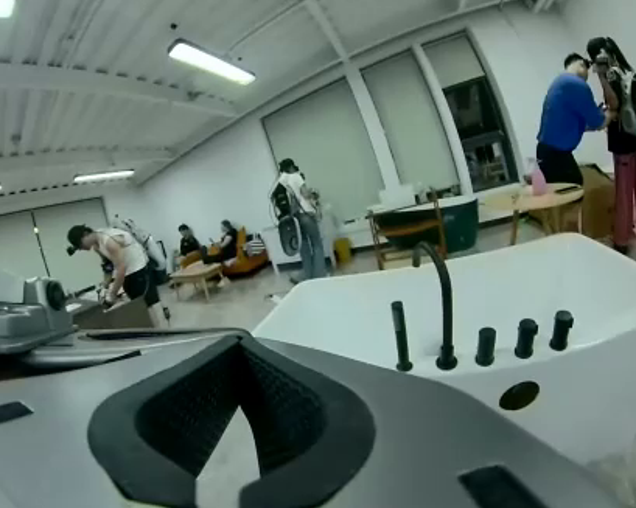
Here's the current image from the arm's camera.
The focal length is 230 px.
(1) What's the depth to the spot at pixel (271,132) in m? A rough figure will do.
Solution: 3.5 metres
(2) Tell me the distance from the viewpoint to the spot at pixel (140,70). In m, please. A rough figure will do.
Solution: 1.5 metres
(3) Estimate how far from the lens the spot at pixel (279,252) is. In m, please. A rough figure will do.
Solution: 3.6 metres
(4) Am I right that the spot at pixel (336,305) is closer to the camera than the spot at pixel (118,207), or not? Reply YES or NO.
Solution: YES
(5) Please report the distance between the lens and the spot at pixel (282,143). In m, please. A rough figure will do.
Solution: 3.5 metres
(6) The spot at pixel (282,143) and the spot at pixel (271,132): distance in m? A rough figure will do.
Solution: 0.3 metres
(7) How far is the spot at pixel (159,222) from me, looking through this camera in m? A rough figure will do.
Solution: 4.6 metres
